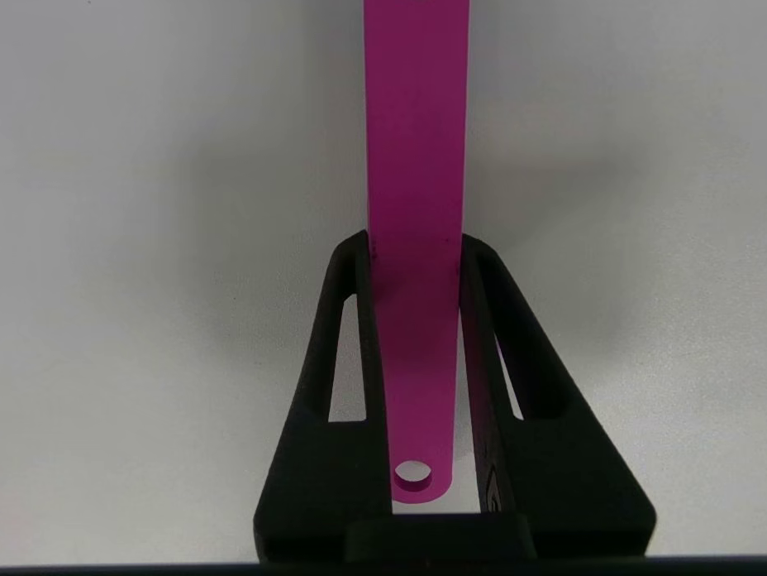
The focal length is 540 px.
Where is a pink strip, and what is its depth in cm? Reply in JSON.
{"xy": [416, 26], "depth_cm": 9.4}
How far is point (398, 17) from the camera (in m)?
0.093
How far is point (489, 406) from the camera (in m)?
0.084
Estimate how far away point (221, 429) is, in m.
0.147
